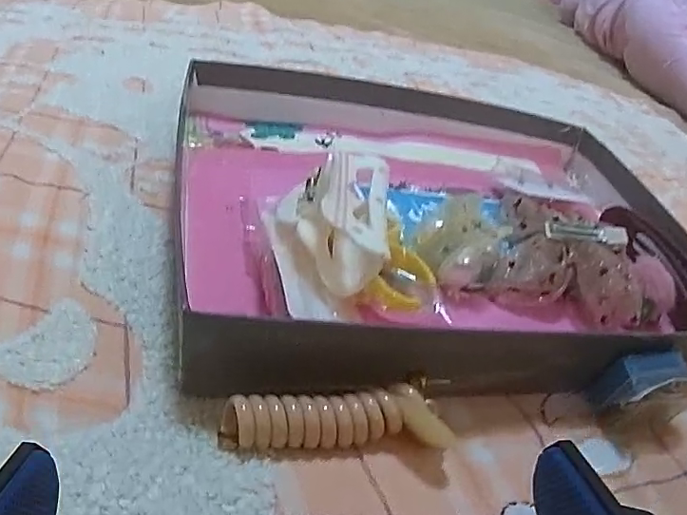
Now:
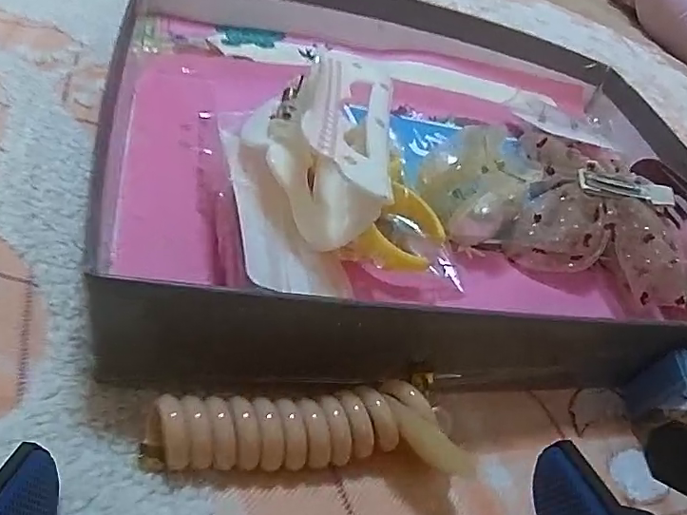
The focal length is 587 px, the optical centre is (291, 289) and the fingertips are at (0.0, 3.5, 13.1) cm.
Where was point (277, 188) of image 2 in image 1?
[306, 253]
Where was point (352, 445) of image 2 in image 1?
[368, 428]
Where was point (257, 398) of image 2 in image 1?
[301, 396]
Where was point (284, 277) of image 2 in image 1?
[315, 316]
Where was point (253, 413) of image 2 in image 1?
[298, 406]
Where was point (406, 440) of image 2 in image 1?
[407, 425]
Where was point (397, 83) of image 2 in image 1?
[396, 163]
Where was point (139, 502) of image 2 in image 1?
[220, 469]
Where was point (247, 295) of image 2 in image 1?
[292, 323]
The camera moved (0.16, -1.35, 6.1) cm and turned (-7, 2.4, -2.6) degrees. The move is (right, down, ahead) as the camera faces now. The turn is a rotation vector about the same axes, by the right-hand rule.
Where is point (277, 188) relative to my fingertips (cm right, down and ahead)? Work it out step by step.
In image 1: (306, 253)
Lens distortion: small
Without the rotation = (306, 253) rotated by (7, -2.4, 2.6) degrees = (285, 180)
Disparity in x = 285 - 277 = 8 px, too small to triangulate
Estimated depth ≈ 16.9 cm
Right of the camera = (x - centre x) * depth / focal length = (277 - 291) * 16.9 / 587 = -0.4 cm
Down from the camera = (y - centre y) * depth / focal length = (188 - 289) * 16.9 / 587 = -2.9 cm
Offset = (right, down, depth) - fingertips = (-0.4, -2.9, 16.9) - (0.0, 3.5, 13.1) = (-0.4, -6.4, 3.8) cm
Between the fingers? no
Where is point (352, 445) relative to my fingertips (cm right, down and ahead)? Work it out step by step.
In image 1: (368, 428)
Lens distortion: small
Without the rotation = (368, 428) rotated by (7, -2.4, 2.6) degrees = (337, 356)
Disparity in y = 356 - 445 = -89 px
Pixels from centre = 356 - 289 = 67 px
Depth = (focal length * move down - pixels from centre * move ahead) / disparity = (587 * (-1.35) - 67 * 6.1) / (-89) = (-792.45 - 408.7) / (-89) = -1201.15 / (-89) = 13.5 cm
Right of the camera = (x - centre x) * depth / focal length = (352 - 291) * 13.5 / 587 = 1.4 cm
Down from the camera = (y - centre y) * depth / focal length = (445 - 289) * 13.5 / 587 = 3.6 cm
Offset = (right, down, depth) - fingertips = (1.4, 3.6, 13.5) - (0.0, 3.5, 13.1) = (1.4, 0.1, 0.4) cm
Between the fingers? yes
